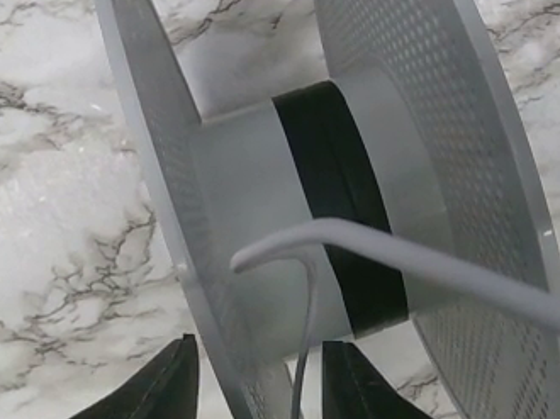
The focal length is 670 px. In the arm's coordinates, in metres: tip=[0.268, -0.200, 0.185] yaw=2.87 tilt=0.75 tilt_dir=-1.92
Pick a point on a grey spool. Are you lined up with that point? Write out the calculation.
Grey spool: pixel (418, 87)
Spot straight below the gripper: (264, 358)
Offset right in the picture ~ 0.037 m
Offset up in the picture ~ 0.061 m
Picture right, in the arm's axes = (cos(yaw), sin(yaw)) = (cos(2.87), sin(2.87)) = (-0.963, 0.268)
Picture up, in the arm's axes = (-sin(yaw), cos(yaw)) = (-0.268, -0.963)
Move = offset right * picture right + offset up * picture up = 0.037 * (-0.963, 0.268) + 0.061 * (-0.268, -0.963) = (-0.052, -0.049) m
New position = tip + move = (0.268, -0.200) + (-0.052, -0.049) = (0.216, -0.249) m
Distance to move = sqrt((-0.052)**2 + (-0.049)**2) = 0.071 m
Lined up (within 0.02 m)? 0.071 >= 0.02, so no
